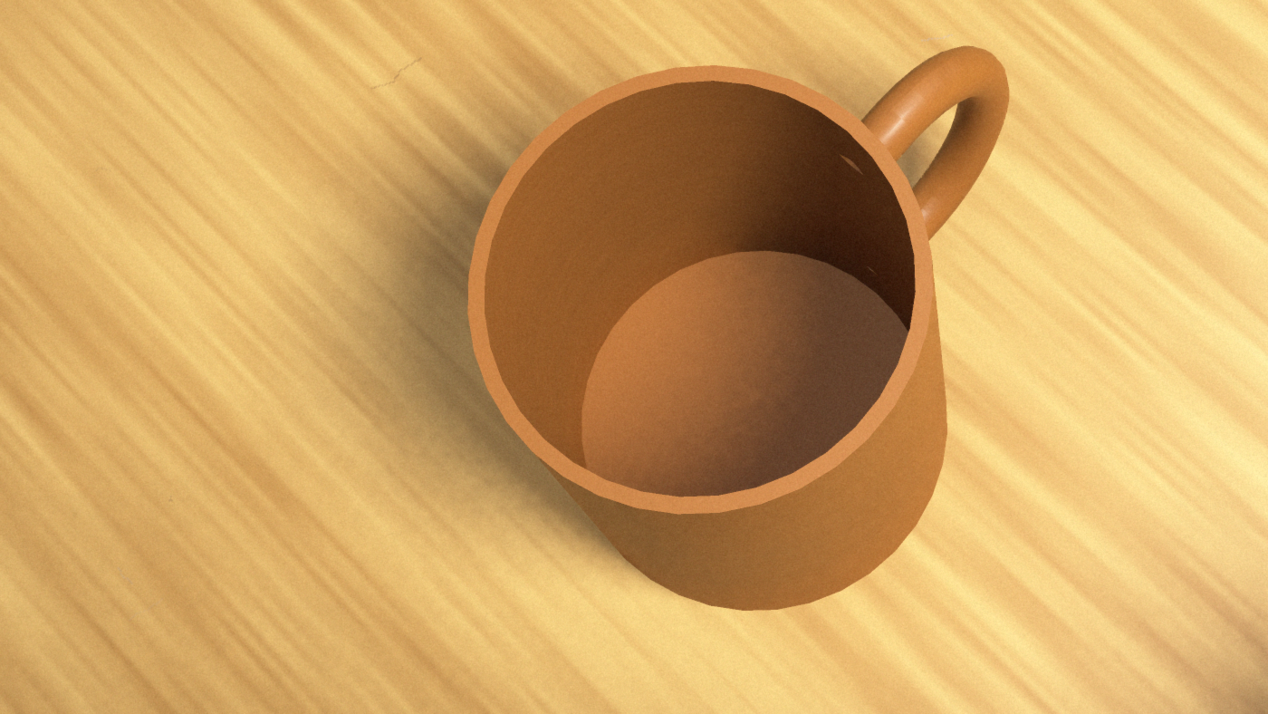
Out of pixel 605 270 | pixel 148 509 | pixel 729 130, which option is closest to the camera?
pixel 729 130

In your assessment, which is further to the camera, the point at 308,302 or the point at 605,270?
the point at 308,302

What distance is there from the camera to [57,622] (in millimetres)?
517

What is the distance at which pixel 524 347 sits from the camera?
0.446m

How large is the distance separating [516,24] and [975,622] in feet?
0.571

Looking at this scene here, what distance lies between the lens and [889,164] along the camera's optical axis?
1.334ft

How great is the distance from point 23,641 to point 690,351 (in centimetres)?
16.3

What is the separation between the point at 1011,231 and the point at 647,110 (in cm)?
11.5

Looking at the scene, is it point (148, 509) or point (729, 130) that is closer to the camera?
point (729, 130)

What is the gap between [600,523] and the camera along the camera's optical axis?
444mm

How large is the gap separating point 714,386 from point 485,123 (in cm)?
8.5

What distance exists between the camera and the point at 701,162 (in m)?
0.456

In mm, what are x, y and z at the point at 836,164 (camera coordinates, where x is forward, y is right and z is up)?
(434, 38, 36)

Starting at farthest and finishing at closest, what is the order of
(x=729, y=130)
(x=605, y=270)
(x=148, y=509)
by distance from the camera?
(x=148, y=509) > (x=605, y=270) > (x=729, y=130)

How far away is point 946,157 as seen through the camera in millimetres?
475

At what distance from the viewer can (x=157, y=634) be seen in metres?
0.513

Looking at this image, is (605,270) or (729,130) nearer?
(729,130)

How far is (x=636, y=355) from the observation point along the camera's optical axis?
0.509 m

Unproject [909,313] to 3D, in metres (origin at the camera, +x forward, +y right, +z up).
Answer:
(0.480, 0.057, 0.009)

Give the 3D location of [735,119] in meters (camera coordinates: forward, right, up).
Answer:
(0.433, 0.019, 0.045)

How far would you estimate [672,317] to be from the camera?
0.510 m

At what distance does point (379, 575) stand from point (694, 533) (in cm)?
11.8
